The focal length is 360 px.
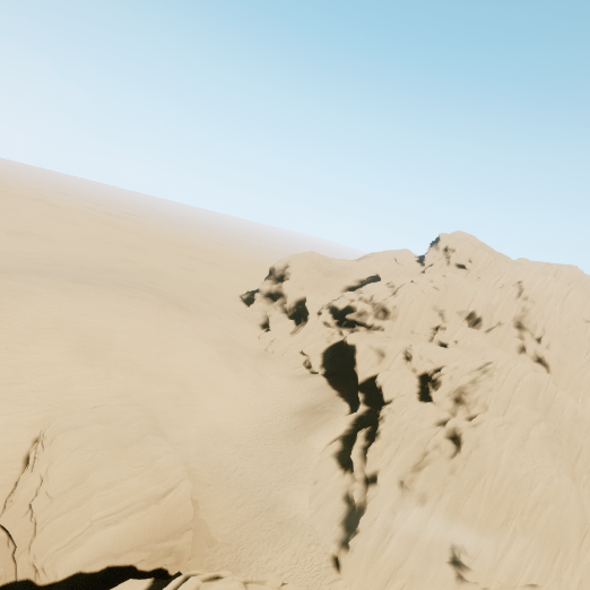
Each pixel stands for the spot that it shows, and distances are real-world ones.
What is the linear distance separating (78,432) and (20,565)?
6.15m

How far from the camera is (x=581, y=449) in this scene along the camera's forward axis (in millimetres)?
30656

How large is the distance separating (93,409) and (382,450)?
2084cm

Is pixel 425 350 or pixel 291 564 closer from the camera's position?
pixel 291 564

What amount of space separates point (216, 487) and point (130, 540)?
896 cm

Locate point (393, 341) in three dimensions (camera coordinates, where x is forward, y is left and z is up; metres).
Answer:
(45.52, -12.69, -6.16)

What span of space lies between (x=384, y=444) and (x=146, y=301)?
3795cm

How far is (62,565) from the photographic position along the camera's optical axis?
15729 mm

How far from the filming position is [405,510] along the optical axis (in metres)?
23.3

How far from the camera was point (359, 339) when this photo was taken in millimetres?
48489

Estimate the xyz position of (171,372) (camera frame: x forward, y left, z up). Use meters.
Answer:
(35.84, 12.20, -7.81)

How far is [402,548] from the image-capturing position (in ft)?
71.7

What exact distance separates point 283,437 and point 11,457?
20268mm

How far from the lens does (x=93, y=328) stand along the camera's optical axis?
3600 cm

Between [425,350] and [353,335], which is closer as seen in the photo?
[425,350]

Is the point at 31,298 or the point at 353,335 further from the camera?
the point at 353,335

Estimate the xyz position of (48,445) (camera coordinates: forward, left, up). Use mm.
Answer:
(19618, 13358, -8262)

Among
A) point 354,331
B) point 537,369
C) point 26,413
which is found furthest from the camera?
point 354,331

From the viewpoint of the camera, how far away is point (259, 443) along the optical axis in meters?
32.3

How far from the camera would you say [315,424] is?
3578 cm

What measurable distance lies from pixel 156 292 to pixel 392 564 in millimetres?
54812

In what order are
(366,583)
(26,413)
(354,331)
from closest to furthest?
1. (366,583)
2. (26,413)
3. (354,331)

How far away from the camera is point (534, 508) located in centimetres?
2207
